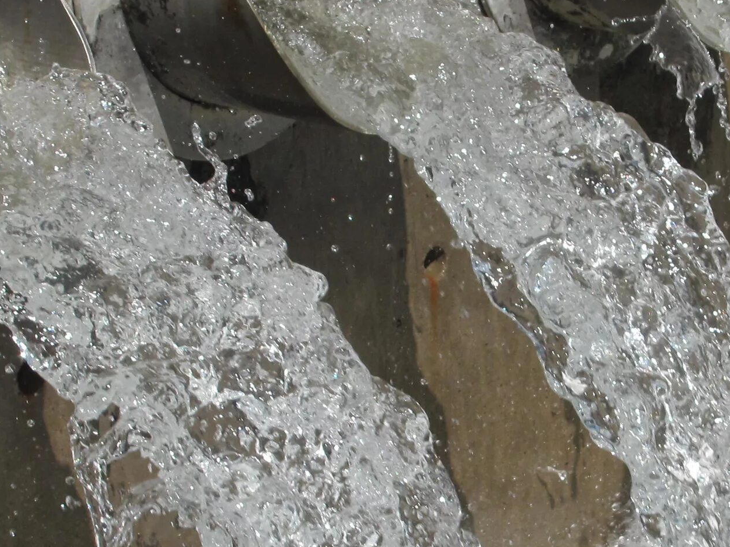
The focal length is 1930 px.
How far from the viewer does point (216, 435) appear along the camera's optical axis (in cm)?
248

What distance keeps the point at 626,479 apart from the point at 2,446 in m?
1.34

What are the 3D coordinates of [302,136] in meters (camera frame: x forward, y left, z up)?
(3.03, 0.10, 0.21)

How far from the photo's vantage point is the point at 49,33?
246 centimetres

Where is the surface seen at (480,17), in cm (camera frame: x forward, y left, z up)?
(280, -17, 37)

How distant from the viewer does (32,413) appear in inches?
112

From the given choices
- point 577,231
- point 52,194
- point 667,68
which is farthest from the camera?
point 667,68

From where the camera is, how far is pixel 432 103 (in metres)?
2.75

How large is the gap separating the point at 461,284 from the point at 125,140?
99cm

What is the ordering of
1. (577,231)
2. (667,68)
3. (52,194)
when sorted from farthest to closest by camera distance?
1. (667,68)
2. (577,231)
3. (52,194)

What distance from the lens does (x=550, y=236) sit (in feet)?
9.17

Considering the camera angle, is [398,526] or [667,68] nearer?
[398,526]

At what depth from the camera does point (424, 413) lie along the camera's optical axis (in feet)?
9.64

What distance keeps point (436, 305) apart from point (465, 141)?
1.88ft

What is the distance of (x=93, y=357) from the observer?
7.93ft

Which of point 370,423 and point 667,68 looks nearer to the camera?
point 370,423

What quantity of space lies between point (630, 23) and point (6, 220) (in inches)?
50.3

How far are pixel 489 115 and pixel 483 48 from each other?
0.10 m

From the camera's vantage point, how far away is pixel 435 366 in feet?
10.8

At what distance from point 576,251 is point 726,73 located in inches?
38.3

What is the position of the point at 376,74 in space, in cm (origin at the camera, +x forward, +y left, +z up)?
(273, -2, 28)

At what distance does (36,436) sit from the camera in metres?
2.85

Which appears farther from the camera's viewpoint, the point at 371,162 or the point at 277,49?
the point at 371,162
